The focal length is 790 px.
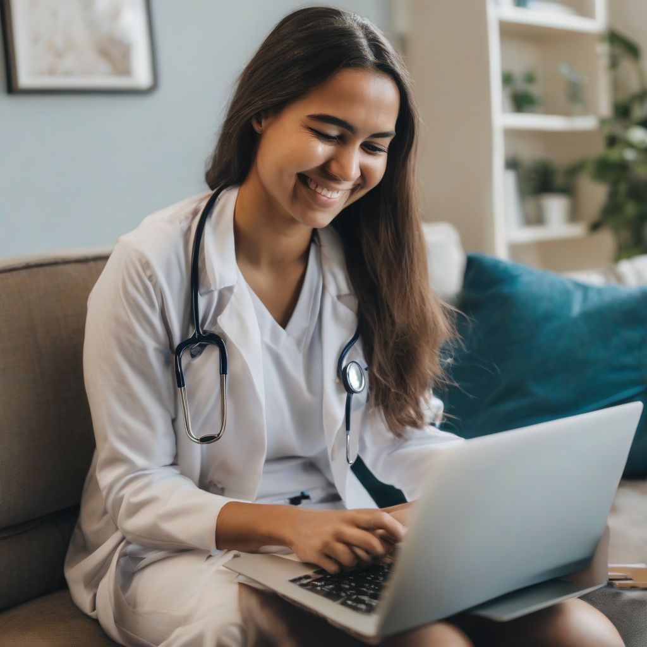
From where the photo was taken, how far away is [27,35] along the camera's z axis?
6.31 feet

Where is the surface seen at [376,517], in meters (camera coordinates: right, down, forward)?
(0.06, 0.23, 0.92)

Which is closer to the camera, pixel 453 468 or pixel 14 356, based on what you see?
pixel 453 468

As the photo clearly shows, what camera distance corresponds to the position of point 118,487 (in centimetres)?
109

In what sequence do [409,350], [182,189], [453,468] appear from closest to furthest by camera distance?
[453,468], [409,350], [182,189]

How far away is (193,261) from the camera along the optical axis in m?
1.16

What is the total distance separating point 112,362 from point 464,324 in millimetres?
926

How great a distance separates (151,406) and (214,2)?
5.13 feet

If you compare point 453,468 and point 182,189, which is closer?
point 453,468

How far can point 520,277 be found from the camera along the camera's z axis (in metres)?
1.80

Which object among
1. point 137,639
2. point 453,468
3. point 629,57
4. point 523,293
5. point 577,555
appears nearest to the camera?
point 453,468

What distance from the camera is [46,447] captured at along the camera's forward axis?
126 cm

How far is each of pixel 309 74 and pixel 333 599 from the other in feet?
2.32

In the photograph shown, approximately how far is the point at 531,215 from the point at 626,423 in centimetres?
239

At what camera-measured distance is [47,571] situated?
4.20ft

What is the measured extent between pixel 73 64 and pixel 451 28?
129 centimetres

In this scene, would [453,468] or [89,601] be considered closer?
[453,468]

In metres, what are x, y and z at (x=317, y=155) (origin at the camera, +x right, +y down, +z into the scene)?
(-0.01, -0.24, 1.14)

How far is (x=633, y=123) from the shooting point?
120 inches

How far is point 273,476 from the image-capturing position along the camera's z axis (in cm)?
126

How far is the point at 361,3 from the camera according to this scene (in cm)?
262

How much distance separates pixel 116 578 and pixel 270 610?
0.93ft

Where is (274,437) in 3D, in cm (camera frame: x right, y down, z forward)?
(-8, 18, 125)
